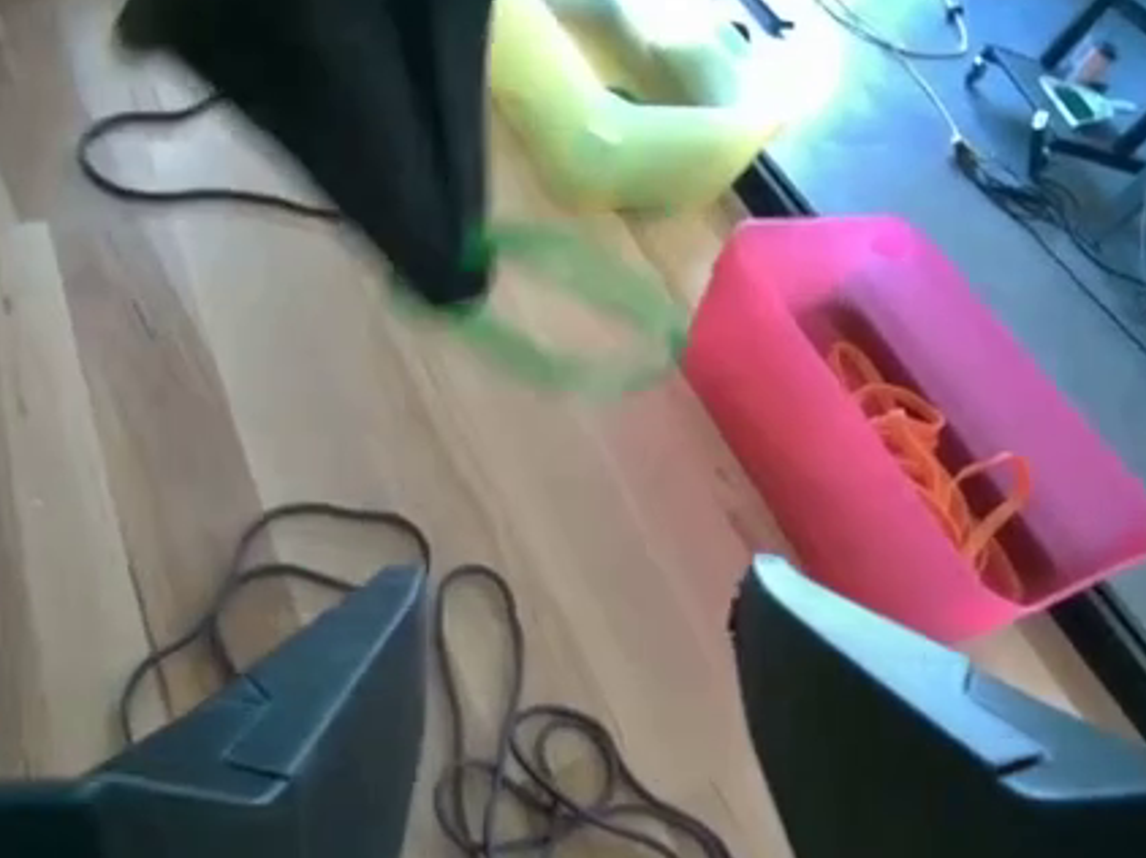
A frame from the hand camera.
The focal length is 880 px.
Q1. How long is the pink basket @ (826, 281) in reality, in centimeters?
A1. Approx. 20.5 centimeters.

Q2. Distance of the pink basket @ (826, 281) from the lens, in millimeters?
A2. Approx. 428 millimeters.

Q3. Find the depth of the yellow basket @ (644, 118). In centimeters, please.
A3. Approx. 40.2 centimeters.

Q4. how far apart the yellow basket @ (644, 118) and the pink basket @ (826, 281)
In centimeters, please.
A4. Approx. 11.9 centimeters.

